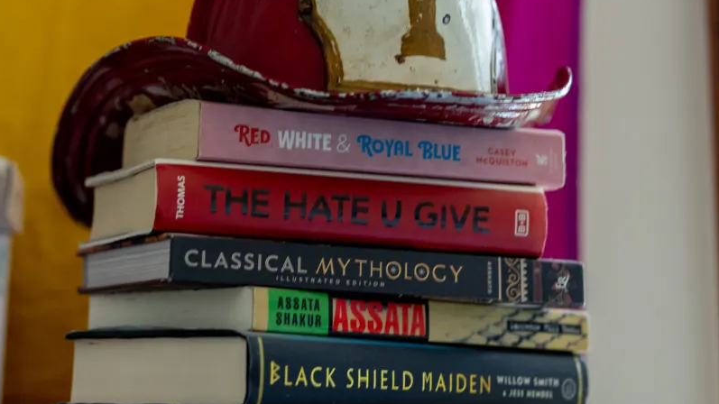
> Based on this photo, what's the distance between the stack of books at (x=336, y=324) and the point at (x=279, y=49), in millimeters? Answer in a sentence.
The segment joining the stack of books at (x=336, y=324) and the point at (x=279, y=49) has a length of 155 millimeters.
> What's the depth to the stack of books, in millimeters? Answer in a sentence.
The stack of books lies at roughly 1084 millimeters from the camera.
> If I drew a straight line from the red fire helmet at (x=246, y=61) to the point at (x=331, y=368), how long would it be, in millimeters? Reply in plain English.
Straight-line distance, the red fire helmet at (x=246, y=61) to the point at (x=331, y=368): 181 millimeters.
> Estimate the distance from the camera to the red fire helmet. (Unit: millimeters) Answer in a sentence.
The distance from the camera to the red fire helmet is 1146 millimeters.
